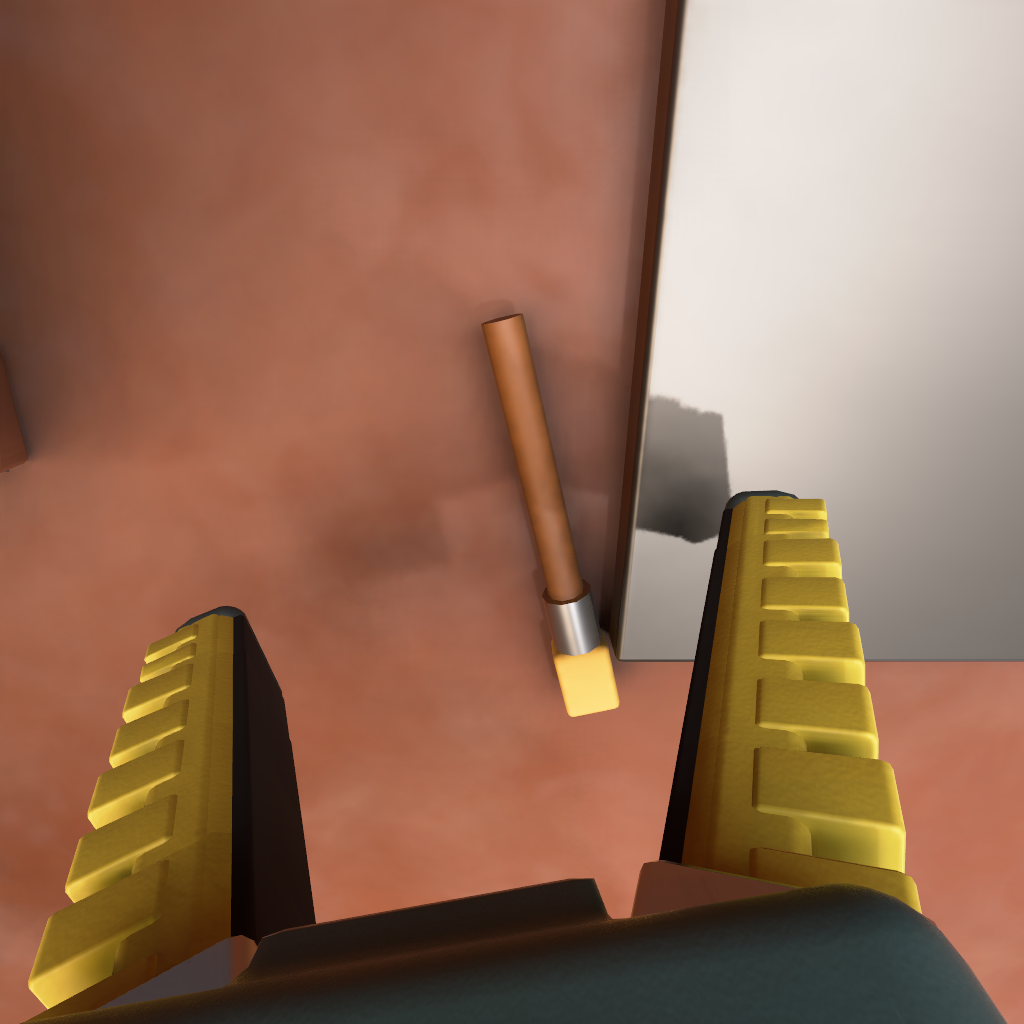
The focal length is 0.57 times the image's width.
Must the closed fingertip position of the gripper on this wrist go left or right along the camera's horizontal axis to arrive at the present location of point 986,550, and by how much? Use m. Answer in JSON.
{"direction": "right", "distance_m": 0.132}

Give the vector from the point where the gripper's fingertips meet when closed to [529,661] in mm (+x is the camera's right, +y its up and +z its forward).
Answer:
(10, -26, 50)

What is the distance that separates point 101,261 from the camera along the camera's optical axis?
0.466 ft

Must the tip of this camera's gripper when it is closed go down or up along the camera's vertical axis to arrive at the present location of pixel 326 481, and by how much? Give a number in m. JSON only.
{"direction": "up", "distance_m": 0.030}

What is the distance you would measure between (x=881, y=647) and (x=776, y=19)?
0.155 metres

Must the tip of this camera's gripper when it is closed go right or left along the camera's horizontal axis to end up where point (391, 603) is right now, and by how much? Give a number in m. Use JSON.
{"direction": "left", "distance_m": 0.031}

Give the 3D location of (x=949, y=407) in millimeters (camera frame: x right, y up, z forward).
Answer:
(106, 25, 145)

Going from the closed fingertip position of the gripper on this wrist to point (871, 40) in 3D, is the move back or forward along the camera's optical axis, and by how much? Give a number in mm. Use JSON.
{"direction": "back", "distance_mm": 22}

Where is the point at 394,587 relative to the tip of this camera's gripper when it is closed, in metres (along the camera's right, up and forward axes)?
(-0.030, -0.001, 0.038)

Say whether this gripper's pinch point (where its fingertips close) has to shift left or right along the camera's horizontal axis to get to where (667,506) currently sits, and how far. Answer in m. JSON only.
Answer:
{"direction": "right", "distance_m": 0.045}

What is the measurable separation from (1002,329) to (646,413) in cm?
8.3

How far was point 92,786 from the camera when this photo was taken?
0.204 meters

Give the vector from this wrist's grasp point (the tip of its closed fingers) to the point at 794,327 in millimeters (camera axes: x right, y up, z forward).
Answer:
(70, 63, -1)

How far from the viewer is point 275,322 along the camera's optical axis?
0.486ft

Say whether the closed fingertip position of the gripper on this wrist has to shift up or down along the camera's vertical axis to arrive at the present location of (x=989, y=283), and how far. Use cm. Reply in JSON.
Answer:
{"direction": "up", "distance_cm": 7.2}

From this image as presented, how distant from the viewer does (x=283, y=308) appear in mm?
147

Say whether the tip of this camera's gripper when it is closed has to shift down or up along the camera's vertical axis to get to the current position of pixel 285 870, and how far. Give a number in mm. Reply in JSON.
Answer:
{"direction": "down", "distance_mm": 29}

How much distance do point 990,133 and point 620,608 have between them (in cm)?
13.2

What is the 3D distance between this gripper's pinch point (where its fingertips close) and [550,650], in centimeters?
5.5

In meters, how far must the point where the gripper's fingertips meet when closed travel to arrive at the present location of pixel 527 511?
0.038
